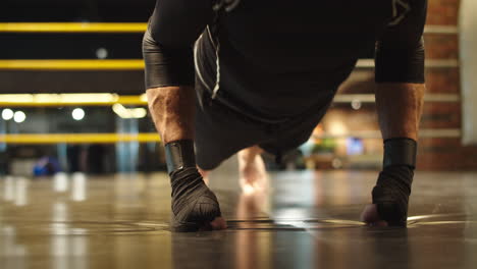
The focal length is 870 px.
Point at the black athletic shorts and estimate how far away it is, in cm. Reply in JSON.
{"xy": [245, 130], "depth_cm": 263.9}
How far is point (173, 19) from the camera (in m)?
2.075
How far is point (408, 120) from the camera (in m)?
2.192
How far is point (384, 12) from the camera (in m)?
2.012
